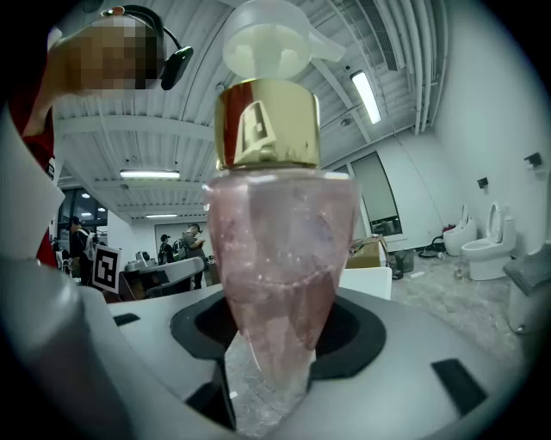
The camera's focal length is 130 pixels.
farther target (point <193, 187>, point <328, 129>): point <193, 187>
measured depth of the bottle near <279, 250> (m): 0.07
deeper object, point <358, 158> vs point <285, 198>: point <358, 158>
point <193, 187> to the bottle near <279, 250> straight line (m): 4.30
point <336, 167> depth from viewpoint (m): 3.65
point <188, 117> depth from viewpoint (m): 1.46
point <336, 167> distance from point <358, 158> (m): 0.72
